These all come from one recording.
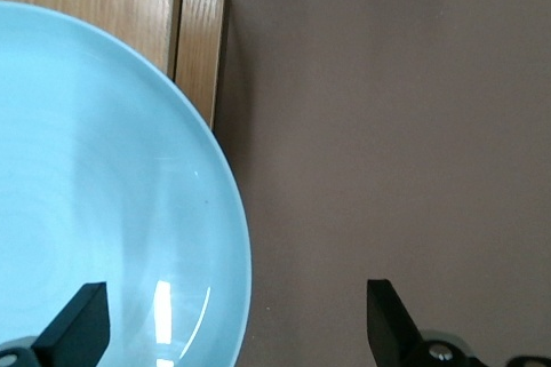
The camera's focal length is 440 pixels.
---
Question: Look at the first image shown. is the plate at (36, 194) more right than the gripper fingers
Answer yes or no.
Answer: No.

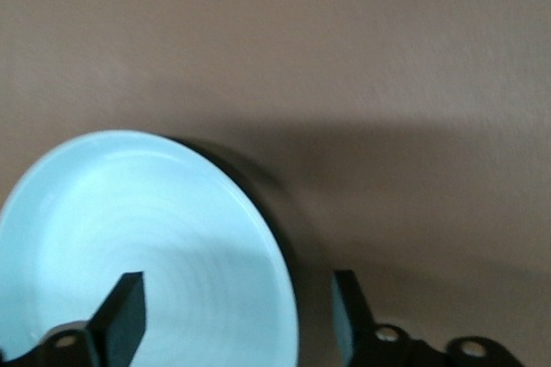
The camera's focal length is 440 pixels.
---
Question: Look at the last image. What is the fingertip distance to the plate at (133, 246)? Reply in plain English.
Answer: 10.4 centimeters, roughly.

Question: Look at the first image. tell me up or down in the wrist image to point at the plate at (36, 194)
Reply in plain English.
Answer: Up in the wrist-cam view.

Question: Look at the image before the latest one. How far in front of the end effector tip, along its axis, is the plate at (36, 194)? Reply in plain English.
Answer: 0.6 centimeters in the pointing direction.

